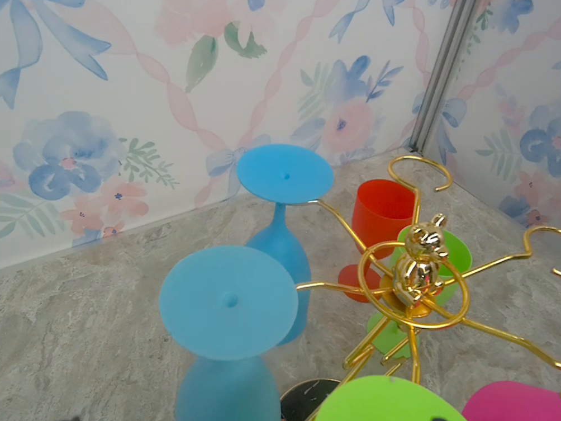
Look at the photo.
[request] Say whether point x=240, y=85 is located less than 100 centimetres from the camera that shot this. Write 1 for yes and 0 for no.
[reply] 1
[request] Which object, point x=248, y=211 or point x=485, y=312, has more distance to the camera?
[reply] Of point x=248, y=211 and point x=485, y=312, the more remote from the camera is point x=248, y=211.
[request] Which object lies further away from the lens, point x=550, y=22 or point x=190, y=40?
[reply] Between point x=550, y=22 and point x=190, y=40, the more distant from the lens is point x=550, y=22.
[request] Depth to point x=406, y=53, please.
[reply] Point x=406, y=53 sits 82.4 centimetres from the camera.
